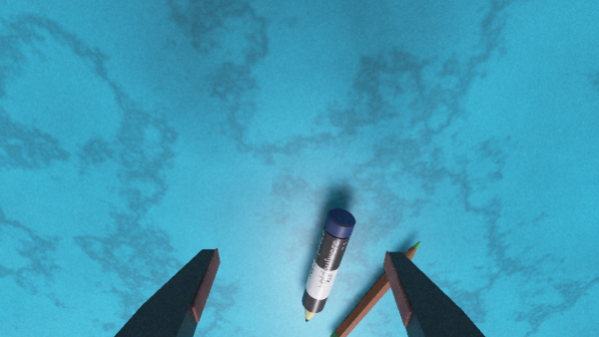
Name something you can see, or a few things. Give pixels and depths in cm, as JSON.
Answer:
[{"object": "marker", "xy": [326, 260], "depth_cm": 15.1}, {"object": "pencil", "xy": [365, 304], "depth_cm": 18.1}]

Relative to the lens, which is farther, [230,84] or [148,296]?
[148,296]

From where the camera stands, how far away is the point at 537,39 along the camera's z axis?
11.3cm

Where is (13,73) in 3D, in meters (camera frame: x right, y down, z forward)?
(-0.130, -0.043, 0.118)

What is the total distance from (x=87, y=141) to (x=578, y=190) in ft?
0.879

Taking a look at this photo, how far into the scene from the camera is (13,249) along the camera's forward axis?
16.7 cm

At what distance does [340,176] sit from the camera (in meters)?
0.143

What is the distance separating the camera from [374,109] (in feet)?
0.414

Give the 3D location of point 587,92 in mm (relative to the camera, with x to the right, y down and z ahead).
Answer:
(135, -36, 123)

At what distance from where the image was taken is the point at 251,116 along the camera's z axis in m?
0.127

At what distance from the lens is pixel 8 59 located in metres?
0.115

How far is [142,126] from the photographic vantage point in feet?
0.425

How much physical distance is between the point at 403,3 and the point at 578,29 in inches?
2.99

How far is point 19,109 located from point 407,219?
8.33 inches

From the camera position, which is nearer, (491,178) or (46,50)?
(46,50)

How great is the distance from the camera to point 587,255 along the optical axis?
0.171 meters

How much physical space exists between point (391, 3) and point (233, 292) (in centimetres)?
19.5

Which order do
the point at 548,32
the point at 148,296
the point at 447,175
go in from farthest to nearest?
the point at 148,296, the point at 447,175, the point at 548,32
